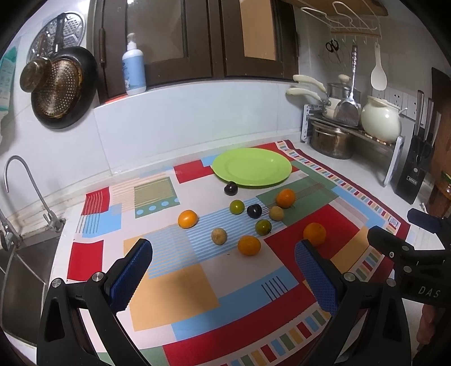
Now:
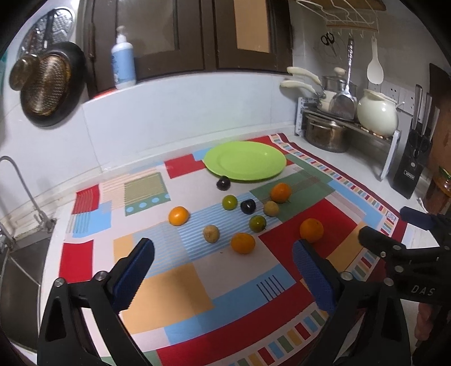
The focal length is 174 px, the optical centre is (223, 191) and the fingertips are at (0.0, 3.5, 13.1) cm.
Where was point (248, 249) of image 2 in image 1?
[254, 251]
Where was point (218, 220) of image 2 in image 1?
[226, 223]
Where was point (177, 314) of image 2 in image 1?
[184, 311]
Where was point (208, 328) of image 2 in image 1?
[214, 325]
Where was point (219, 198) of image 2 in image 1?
[227, 202]
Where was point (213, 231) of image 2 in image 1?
[221, 233]
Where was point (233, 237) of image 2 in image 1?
[240, 240]
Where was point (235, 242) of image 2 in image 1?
[241, 244]
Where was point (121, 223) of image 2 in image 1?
[131, 225]
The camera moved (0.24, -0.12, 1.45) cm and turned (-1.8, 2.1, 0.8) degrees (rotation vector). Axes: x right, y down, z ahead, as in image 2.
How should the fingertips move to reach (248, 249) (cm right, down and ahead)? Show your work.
Match in image 1: (254, 251)
Lens distortion: small
With the camera's turn undone = (254, 251) rotated by (1.8, -2.1, -0.8) degrees = (248, 244)
Shift in y = 244 - 249 = -5 px, too small to triangulate
Estimated depth ≈ 23.3 cm
Right of the camera ≈ 3.6 cm
Down from the camera ≈ 8.3 cm
Offset = (right, down, depth) - fingertips = (3.6, 8.3, 23.3) - (0.0, 3.5, 13.1) = (3.6, 4.8, 10.2) cm
Between the fingers? no
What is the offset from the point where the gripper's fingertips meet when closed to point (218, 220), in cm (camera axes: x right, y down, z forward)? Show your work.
Match in image 1: (226, 223)
Lens distortion: small
With the camera's turn undone = (226, 223) rotated by (1.8, -2.1, -0.8) degrees = (220, 217)
Shift in y = 217 - 220 = -3 px, too small to triangulate
Estimated depth ≈ 30.3 cm
Right of the camera = (x - centre x) × depth / focal length = (218 - 223) × 30.3 / 174 = -0.9 cm
Down from the camera = (y - centre y) × depth / focal length = (220 - 191) × 30.3 / 174 = 5.0 cm
Offset = (right, down, depth) - fingertips = (-0.9, 5.0, 30.3) - (0.0, 3.5, 13.1) = (-0.9, 1.5, 17.2) cm
Between the fingers? no
